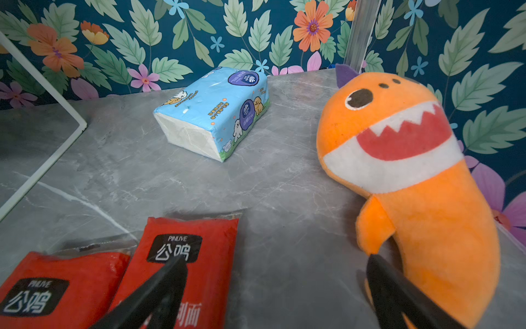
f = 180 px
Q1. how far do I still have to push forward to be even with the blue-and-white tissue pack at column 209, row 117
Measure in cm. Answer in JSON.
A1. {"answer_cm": 14.9}

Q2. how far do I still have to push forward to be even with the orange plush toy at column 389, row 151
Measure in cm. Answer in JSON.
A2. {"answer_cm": 6.8}

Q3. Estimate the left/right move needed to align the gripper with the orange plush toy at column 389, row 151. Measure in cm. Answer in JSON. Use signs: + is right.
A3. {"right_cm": 9.1}

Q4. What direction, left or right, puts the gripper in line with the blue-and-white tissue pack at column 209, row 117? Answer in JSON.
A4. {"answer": "left"}

